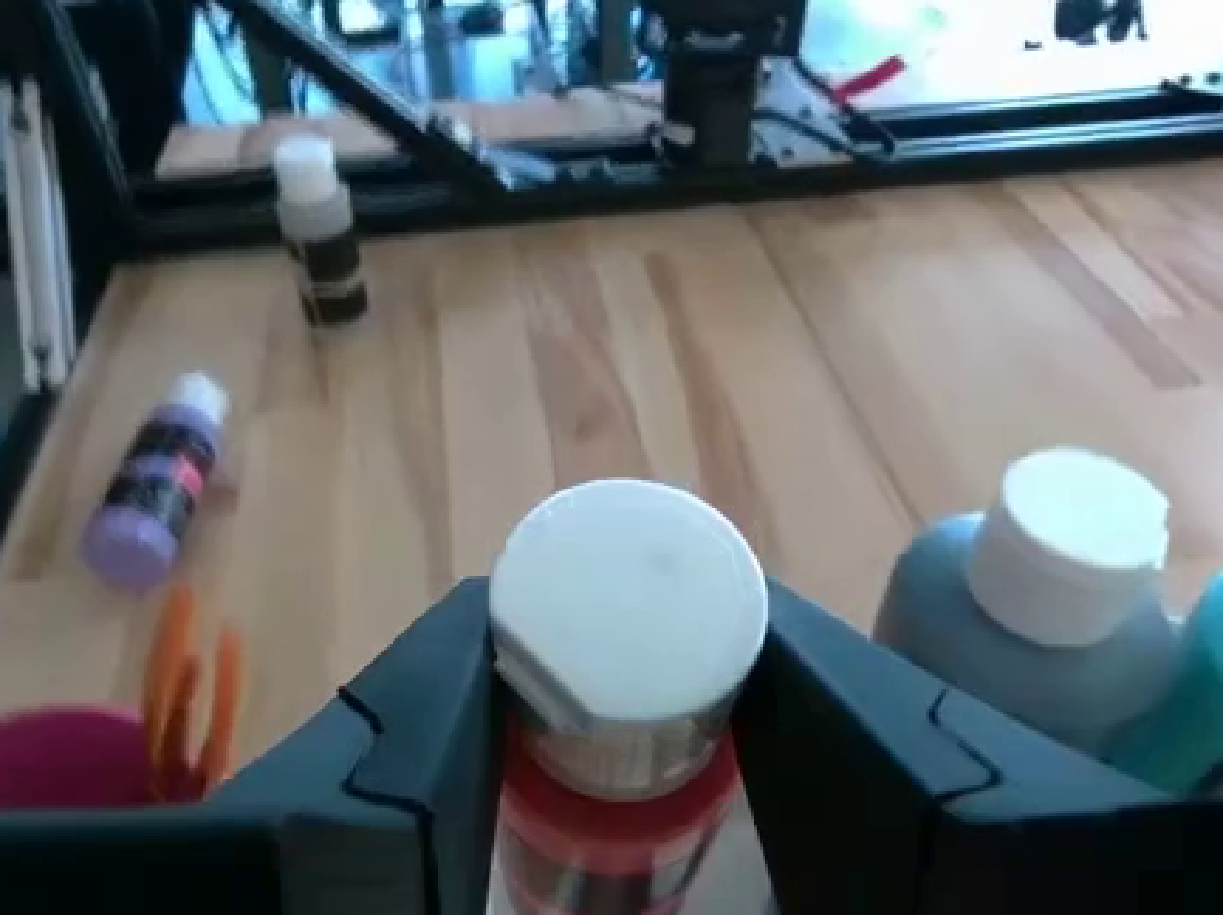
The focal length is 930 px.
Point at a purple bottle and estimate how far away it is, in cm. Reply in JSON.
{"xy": [134, 532], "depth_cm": 34.1}
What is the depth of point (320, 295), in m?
0.45
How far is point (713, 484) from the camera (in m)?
0.39
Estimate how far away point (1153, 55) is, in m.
0.67
